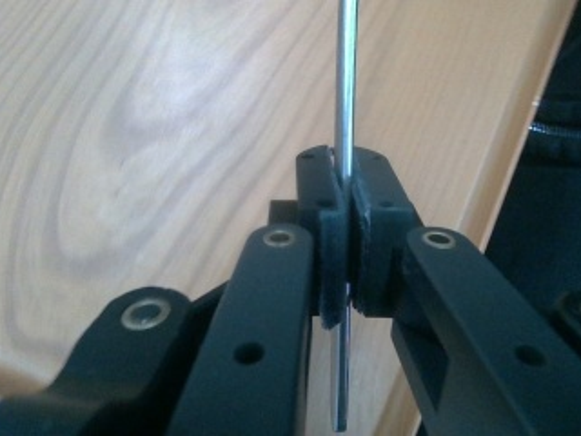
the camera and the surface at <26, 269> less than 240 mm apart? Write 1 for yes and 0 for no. 1
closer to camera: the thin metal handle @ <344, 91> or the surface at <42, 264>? the thin metal handle @ <344, 91>
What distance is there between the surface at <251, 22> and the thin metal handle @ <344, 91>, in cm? ~9.3 cm
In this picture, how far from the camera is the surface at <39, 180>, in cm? ~14.9 cm
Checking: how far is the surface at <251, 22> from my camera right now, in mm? ~167 mm
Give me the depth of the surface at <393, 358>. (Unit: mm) ~158 mm
